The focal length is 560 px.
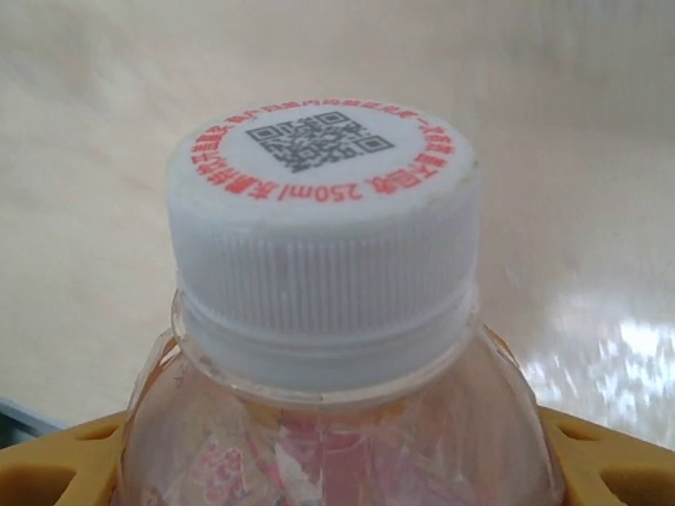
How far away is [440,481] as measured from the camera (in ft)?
0.212

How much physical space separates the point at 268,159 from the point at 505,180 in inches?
4.68

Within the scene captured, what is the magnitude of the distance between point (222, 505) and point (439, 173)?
0.045m

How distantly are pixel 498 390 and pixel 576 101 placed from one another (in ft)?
0.367

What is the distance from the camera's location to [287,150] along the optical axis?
72 mm

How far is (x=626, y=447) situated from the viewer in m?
0.077

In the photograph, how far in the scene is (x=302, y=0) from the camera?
0.178 m

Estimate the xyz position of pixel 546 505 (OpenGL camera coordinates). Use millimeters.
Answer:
(27, -32, -72)

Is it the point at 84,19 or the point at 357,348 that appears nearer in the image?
the point at 357,348

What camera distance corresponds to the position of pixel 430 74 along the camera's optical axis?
0.557 ft

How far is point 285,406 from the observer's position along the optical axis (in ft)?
0.210

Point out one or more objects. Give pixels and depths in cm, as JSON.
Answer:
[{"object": "bottle", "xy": [327, 465], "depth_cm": 6.3}]

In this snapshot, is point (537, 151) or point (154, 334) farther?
point (154, 334)

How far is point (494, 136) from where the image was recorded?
0.168 meters

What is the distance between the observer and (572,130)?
0.523 feet

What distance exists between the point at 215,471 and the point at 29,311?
0.266 metres

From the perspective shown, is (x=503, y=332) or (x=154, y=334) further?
(x=154, y=334)

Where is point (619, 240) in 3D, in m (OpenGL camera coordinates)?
(0.083, 0.004, -0.164)
